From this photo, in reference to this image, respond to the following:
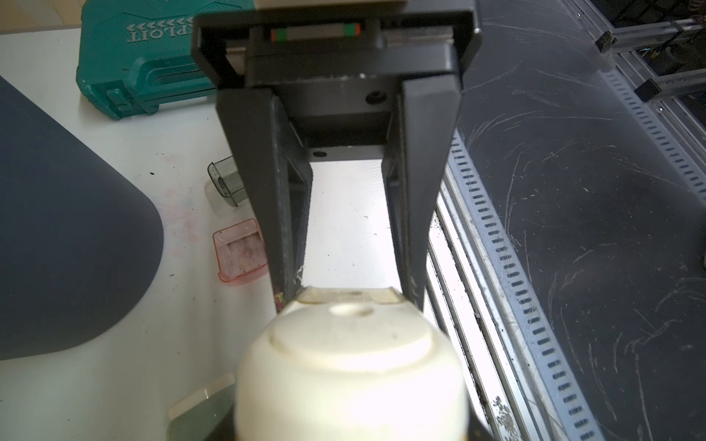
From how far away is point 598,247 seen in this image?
34.2 centimetres

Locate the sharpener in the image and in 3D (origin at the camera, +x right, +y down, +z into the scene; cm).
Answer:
(241, 251), at (-13.8, 3.7, 30.7)

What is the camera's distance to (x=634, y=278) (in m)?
0.329

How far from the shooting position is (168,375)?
0.256 m

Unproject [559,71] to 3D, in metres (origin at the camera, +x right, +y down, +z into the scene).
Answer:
(0.395, -0.267, 0.469)

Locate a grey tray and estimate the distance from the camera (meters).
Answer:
(224,179), 0.336 meters

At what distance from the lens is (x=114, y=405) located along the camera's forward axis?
0.243 meters

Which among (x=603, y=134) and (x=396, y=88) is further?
(x=603, y=134)

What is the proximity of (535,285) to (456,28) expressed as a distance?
338 millimetres

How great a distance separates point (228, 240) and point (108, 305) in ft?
0.401

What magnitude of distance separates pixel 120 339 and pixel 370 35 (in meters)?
0.361

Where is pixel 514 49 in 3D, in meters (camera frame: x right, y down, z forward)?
(0.318, -0.315, 0.483)

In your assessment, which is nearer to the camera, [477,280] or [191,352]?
[191,352]

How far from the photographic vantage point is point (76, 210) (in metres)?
0.195

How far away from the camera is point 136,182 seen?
0.329m

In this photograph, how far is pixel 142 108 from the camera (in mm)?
359

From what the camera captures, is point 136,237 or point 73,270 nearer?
point 73,270

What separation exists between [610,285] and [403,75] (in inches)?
16.64

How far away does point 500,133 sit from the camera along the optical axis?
40.4cm
